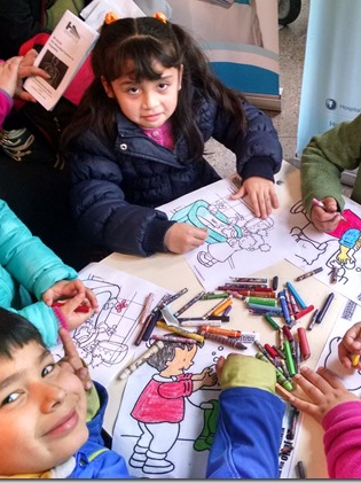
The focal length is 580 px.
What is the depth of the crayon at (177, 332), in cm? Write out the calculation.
Opposite edges: (157, 322), (204, 341)
Actual span ≈ 9.3 cm
Span in the image = √((204 − 157)² + (341 − 322)²) = 51 px
Distance = focal length × actual span / span in the image = 580 × 9.3 / 51 = 105.8 cm
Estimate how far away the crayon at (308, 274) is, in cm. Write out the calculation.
Opposite edges: (293, 280), (323, 268)
Actual span ≈ 6.4 cm
Span in the image = √((323 − 293)² + (280 − 268)²) = 32 px
Distance = focal length × actual span / span in the image = 580 × 6.4 / 32 = 116.0 cm
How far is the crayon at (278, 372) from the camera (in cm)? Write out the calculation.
Opposite edges: (256, 353), (292, 391)
Actual span ≈ 8.9 cm
Span in the image = √((292 − 256)² + (391 − 353)²) = 52 px
Distance = focal length × actual span / span in the image = 580 × 8.9 / 52 = 99.3 cm
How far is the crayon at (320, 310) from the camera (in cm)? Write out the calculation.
Opposite edges: (333, 293), (308, 330)
Actual span ≈ 8.4 cm
Span in the image = √((333 − 308)² + (330 − 293)²) = 45 px
Distance = focal length × actual span / span in the image = 580 × 8.4 / 45 = 108.3 cm
